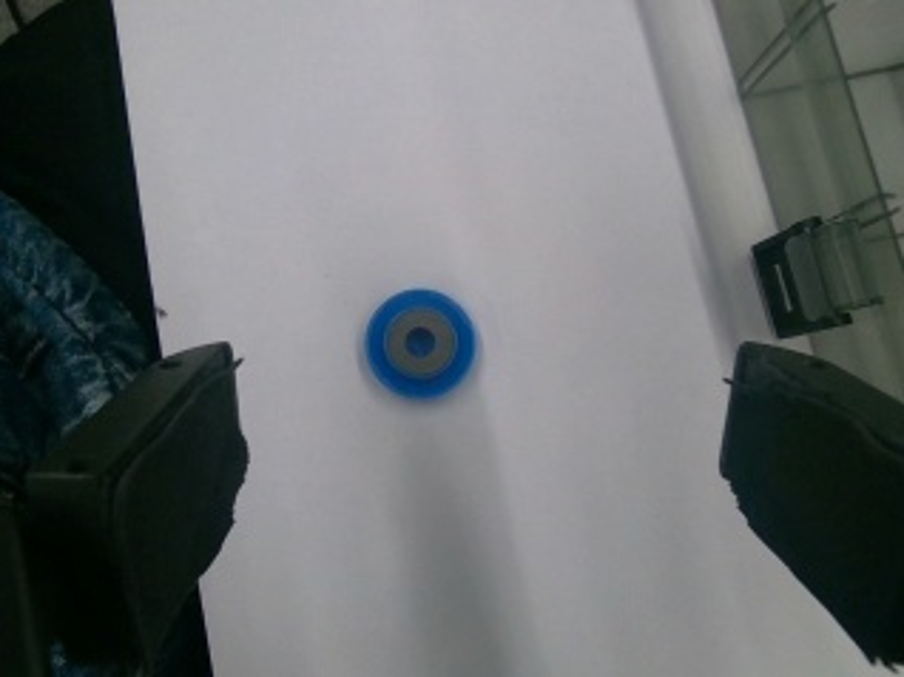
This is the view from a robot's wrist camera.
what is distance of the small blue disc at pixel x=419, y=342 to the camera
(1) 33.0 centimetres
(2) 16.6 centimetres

2

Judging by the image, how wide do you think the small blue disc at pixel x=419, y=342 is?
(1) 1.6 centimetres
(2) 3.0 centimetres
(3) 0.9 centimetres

2

